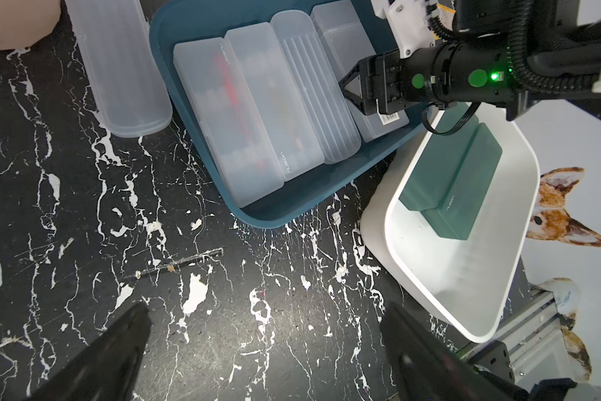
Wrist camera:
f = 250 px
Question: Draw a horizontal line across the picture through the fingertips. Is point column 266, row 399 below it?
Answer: yes

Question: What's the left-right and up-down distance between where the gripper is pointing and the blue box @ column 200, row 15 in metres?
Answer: left: 0.076, up: 0.110

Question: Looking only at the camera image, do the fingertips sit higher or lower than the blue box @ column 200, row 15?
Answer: lower

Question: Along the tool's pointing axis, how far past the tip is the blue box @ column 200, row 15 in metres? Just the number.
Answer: 0.266

